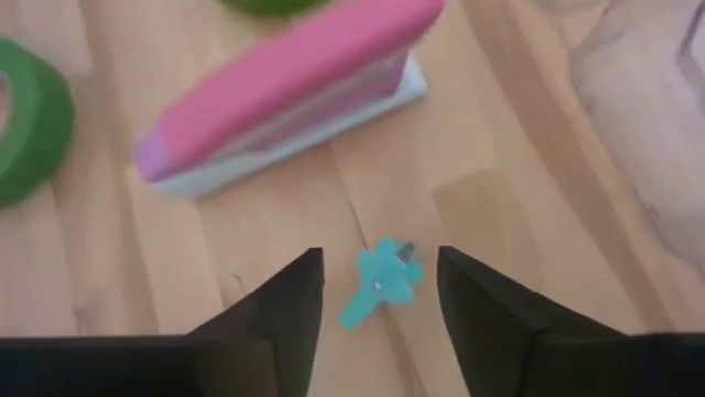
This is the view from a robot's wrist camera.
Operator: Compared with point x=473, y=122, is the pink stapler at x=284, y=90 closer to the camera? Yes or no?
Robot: Yes
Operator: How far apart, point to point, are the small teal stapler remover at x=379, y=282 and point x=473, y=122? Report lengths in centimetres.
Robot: About 12.0 centimetres
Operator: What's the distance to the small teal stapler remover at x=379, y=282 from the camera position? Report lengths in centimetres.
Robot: About 20.0 centimetres
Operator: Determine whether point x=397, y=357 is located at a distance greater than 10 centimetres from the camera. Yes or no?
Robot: Yes
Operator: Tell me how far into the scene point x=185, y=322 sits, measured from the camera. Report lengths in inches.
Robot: About 8.8 inches
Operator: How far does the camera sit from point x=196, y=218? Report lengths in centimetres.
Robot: About 23.1 centimetres
